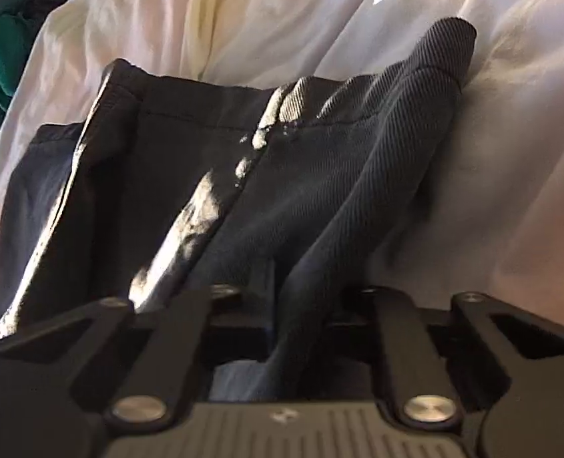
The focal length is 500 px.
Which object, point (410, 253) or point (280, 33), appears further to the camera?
point (280, 33)

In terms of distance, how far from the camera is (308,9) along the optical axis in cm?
25.1

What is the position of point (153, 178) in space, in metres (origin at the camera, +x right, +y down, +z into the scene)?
(-0.070, -0.026, 0.266)

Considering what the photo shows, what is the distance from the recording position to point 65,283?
26.4cm

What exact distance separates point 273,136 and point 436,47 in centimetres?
8.5

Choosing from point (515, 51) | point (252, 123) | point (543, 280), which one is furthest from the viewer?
point (252, 123)

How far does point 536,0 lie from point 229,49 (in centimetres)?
19.5

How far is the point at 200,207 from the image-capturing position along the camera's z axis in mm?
219

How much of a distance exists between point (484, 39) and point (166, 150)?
0.176 metres

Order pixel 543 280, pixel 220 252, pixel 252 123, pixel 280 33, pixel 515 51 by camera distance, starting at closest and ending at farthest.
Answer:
pixel 543 280 → pixel 515 51 → pixel 220 252 → pixel 252 123 → pixel 280 33

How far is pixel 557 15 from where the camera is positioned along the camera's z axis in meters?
0.128

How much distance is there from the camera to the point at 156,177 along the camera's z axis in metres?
0.264

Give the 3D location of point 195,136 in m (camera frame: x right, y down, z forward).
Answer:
(-0.045, -0.048, 0.255)

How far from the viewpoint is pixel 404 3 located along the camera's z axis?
0.656ft

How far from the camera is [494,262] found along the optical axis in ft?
0.422

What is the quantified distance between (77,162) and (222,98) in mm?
94

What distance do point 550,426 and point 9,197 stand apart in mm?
472

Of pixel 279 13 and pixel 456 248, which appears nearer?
pixel 456 248

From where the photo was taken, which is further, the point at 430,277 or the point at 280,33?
the point at 280,33

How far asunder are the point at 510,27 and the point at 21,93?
56.5cm

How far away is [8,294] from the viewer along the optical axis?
385 millimetres

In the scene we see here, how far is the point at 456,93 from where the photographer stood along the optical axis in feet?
0.448

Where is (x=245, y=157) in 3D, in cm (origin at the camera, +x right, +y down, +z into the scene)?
(-1.6, -3.1, 21.4)
